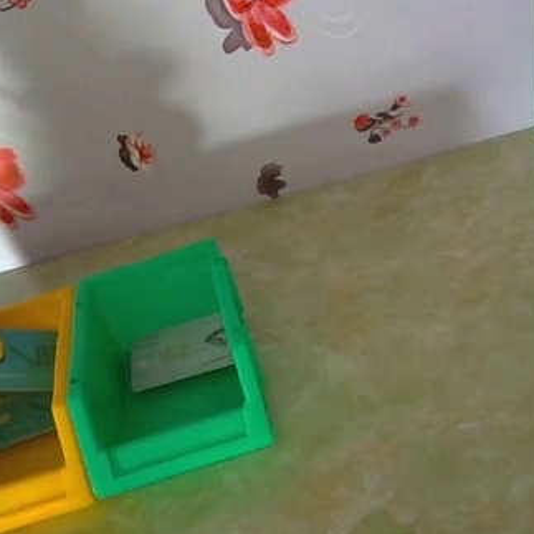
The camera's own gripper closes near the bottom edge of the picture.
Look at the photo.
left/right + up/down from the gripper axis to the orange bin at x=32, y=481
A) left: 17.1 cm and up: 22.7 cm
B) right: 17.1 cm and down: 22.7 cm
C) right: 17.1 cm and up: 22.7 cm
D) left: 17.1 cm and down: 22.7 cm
D) left: 17.1 cm and down: 22.7 cm
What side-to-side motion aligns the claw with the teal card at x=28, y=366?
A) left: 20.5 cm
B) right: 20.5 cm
A) left: 20.5 cm
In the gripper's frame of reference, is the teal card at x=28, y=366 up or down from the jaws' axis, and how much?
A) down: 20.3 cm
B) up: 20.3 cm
A) down: 20.3 cm
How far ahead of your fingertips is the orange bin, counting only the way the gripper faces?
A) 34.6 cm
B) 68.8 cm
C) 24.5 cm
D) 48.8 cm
C) 24.5 cm
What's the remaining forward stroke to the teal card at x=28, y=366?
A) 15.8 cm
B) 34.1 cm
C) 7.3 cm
B) 34.1 cm
